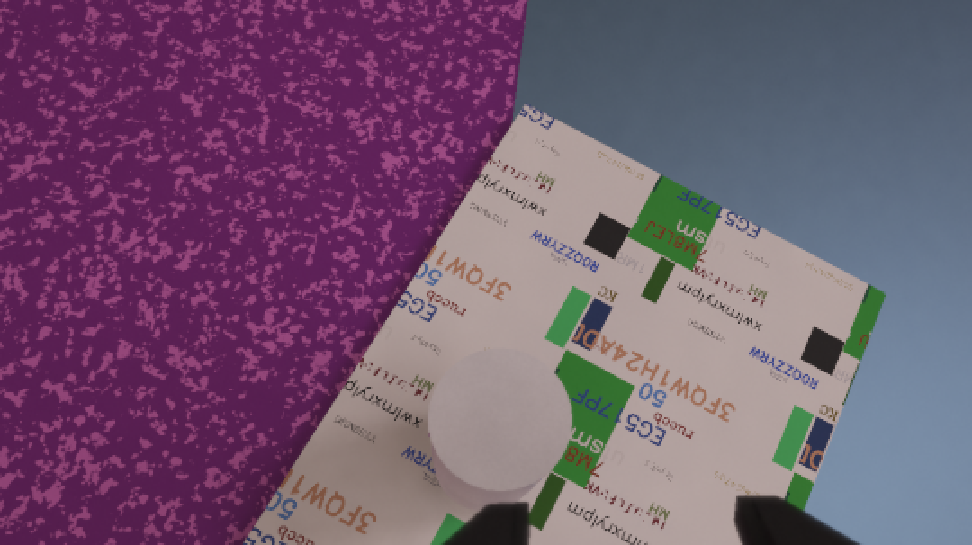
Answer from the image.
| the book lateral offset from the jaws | right by 0.9 inches |
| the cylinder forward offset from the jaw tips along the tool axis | 2.9 inches |
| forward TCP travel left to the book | 4.9 inches |
